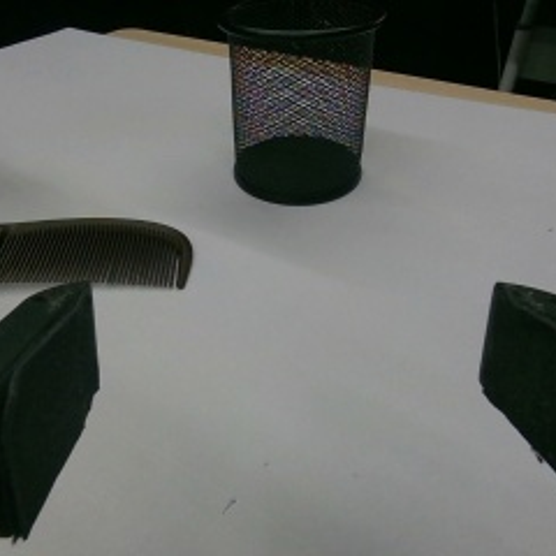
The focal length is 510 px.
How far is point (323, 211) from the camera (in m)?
0.296
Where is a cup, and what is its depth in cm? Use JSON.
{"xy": [302, 40], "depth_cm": 23.8}
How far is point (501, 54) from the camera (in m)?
1.573
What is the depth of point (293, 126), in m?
0.271
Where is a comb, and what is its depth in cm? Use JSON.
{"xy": [121, 251], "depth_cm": 26.8}
